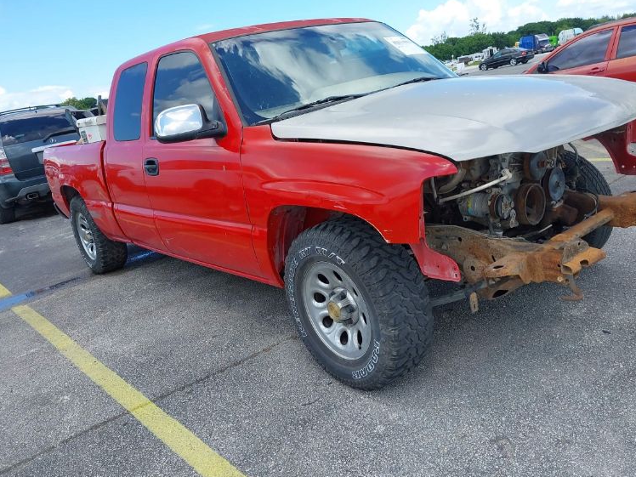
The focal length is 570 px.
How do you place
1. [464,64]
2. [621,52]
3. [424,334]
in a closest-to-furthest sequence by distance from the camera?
[424,334] → [621,52] → [464,64]

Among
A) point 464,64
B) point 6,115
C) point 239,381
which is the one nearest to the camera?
point 239,381

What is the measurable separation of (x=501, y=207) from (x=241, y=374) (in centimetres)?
172

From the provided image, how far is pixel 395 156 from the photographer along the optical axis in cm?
246

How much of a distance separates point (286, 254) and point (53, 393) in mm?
1653

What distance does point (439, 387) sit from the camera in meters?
2.88

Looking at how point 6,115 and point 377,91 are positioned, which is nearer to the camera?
point 377,91

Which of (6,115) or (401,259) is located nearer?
(401,259)

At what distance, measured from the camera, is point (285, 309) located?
13.6 feet

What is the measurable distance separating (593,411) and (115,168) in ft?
12.3

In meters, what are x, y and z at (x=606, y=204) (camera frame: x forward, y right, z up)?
(3.30, 1.69, 0.20)

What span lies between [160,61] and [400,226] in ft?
8.19

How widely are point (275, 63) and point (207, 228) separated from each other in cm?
112

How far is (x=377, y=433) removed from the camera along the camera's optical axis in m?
2.62

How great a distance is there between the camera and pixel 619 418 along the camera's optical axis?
2.44 meters

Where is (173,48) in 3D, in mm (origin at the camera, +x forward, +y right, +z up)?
(3900, -987, 1297)

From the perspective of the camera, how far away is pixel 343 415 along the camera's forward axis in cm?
279

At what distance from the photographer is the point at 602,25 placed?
8.75m

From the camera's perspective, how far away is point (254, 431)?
9.10ft

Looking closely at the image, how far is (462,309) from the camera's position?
365 cm

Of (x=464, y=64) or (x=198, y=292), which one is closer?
(x=198, y=292)

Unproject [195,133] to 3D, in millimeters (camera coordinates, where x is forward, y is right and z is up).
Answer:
(3190, -679, 587)

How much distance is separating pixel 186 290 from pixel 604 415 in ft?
11.2
